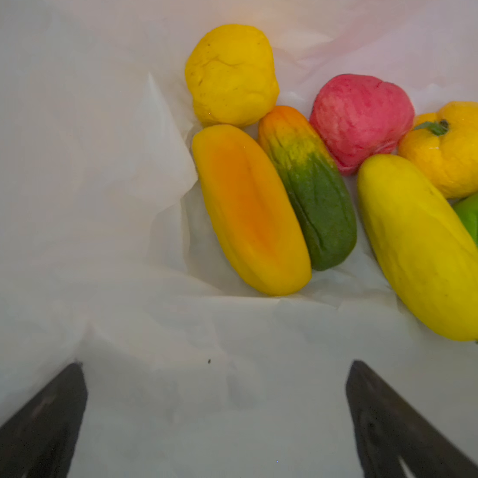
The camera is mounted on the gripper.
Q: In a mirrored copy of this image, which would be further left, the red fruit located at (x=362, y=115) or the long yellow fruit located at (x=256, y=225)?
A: The red fruit.
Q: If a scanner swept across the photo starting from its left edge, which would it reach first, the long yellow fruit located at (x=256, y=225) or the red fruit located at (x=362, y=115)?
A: The long yellow fruit.
